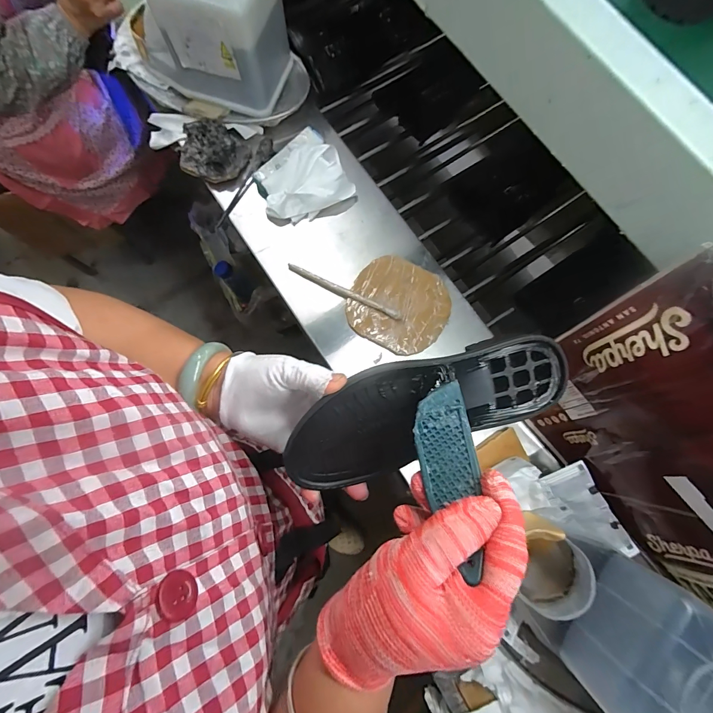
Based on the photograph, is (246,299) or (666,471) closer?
(666,471)

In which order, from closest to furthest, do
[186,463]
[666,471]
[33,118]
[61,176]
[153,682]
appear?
[153,682] → [186,463] → [666,471] → [33,118] → [61,176]

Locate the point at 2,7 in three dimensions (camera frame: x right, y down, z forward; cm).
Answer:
(-61.8, -60.9, 63.5)

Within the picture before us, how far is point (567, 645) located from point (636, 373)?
29.8 cm

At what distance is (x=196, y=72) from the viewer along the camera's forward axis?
0.58m

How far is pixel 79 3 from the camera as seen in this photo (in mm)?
627

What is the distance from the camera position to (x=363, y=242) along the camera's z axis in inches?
23.36

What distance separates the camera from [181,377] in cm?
30.6

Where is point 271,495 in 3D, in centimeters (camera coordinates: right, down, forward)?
(-9.5, 15.4, 40.3)

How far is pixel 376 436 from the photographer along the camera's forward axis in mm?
277

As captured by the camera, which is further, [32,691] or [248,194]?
[248,194]

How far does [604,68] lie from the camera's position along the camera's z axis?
27.0cm

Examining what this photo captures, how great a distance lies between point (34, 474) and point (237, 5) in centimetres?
60.2

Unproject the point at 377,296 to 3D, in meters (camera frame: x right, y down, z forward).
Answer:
(0.032, -0.095, 0.572)

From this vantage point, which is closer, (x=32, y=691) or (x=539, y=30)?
(x=32, y=691)

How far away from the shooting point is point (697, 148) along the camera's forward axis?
250mm

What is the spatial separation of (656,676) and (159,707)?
387mm

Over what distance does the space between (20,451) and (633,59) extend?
0.46 metres

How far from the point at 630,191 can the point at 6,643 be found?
48.1 centimetres

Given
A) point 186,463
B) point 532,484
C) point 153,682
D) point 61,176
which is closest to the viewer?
point 153,682

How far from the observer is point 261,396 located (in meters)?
0.29

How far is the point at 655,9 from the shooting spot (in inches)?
11.36

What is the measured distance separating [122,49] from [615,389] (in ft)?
2.97
